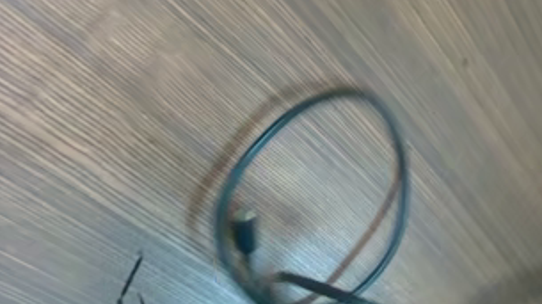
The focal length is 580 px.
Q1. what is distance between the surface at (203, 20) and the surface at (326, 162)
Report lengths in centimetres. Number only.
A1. 12.4

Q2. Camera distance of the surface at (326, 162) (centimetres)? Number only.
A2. 38.2

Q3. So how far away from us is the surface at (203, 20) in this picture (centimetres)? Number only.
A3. 32.1

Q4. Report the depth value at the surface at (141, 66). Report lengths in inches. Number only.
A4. 12.2

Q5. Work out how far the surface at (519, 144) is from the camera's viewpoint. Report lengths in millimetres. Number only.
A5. 475

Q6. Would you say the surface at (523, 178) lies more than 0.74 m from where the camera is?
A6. No.

